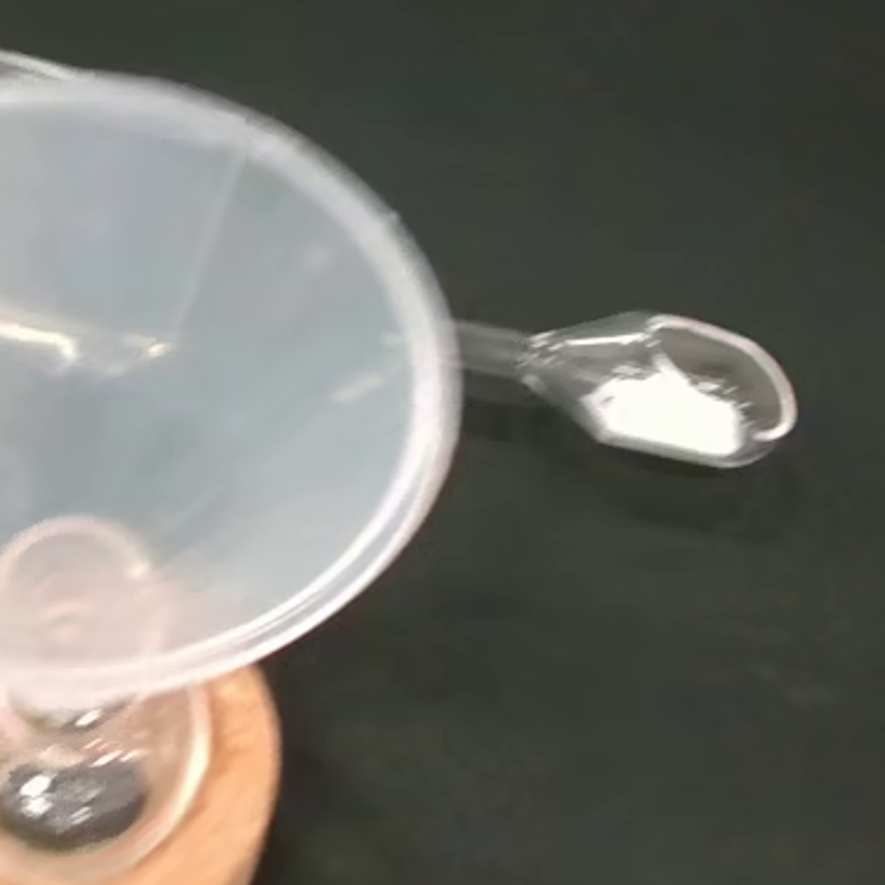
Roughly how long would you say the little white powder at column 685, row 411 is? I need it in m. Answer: 0.041 m, roughly.
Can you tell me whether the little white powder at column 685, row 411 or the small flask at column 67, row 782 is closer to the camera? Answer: The nearer one is the small flask.
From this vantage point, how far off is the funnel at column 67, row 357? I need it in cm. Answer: That's 21.8 cm.
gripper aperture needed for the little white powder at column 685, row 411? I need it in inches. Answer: It measures about 0.7 in.
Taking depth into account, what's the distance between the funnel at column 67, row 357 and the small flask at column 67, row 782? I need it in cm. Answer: My estimate is 8.5 cm.
